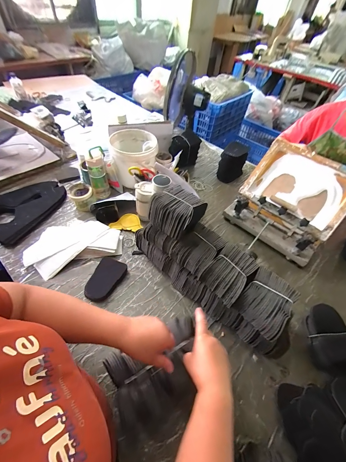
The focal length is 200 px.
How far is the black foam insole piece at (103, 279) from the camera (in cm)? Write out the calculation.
Opposite edges: (118, 260), (91, 301)
Physical size ≈ 15.9 cm
Size in pixels = √((118 - 91)² + (301 - 260)²) = 49 px
Distance = focal length × physical size / size in pixels = 200 × 15.9 / 49 = 64.9 cm
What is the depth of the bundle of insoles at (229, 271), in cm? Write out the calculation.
Opposite edges: (247, 252), (214, 293)
Physical size ≈ 14.6 cm
Size in pixels = √((247 - 214)² + (293 - 252)²) = 53 px
Distance = focal length × physical size / size in pixels = 200 × 14.6 / 53 = 55.1 cm
